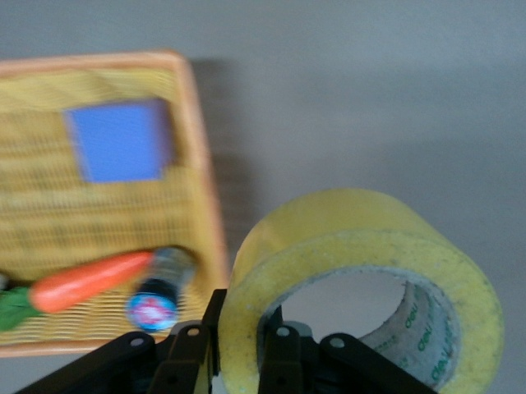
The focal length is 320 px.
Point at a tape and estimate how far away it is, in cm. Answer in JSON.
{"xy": [442, 334], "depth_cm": 12.8}
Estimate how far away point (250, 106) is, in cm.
30.9
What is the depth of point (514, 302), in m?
0.404
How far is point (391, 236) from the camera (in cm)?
10.4
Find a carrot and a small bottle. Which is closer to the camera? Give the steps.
Carrot: pixel (68, 287), depth ≈ 34.3 cm
Small bottle: pixel (152, 307), depth ≈ 28.6 cm
Depths: 28.6 < 34.3
Closer to the camera: small bottle
